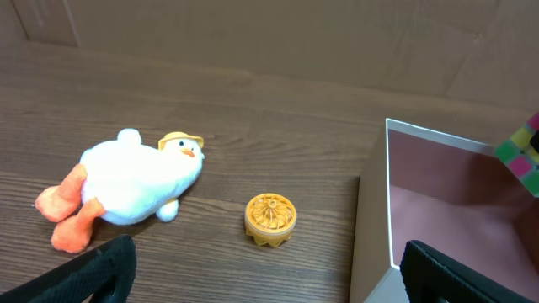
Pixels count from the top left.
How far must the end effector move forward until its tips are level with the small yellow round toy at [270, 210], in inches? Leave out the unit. 5.9
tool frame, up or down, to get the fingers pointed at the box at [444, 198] down
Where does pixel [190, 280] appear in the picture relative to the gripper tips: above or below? Below
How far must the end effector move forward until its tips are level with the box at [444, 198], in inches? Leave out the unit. 8.6
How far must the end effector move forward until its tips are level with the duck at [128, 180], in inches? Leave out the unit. 5.1
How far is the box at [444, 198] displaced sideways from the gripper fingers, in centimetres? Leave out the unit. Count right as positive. 22.4
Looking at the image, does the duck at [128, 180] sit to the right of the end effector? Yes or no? No
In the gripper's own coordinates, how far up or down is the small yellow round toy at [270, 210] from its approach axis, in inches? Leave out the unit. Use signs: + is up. -4.0
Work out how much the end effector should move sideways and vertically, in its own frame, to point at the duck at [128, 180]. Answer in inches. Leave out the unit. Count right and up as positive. -4.8, -2.1
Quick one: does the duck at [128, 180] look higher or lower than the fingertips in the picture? Higher
